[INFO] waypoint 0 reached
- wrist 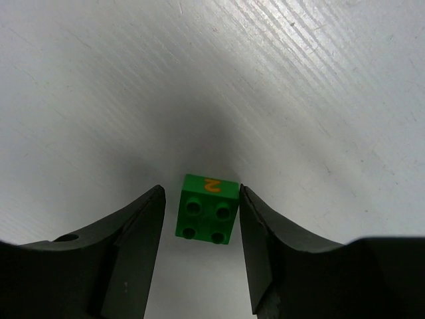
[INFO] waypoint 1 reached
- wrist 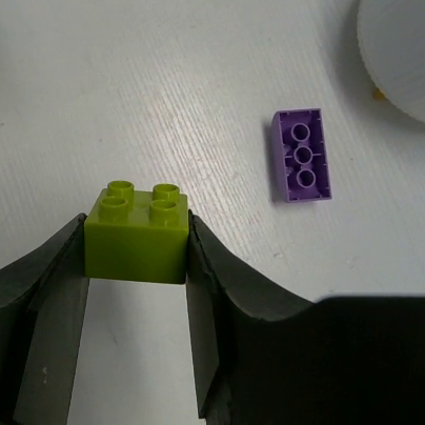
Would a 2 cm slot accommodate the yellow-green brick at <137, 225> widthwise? No.
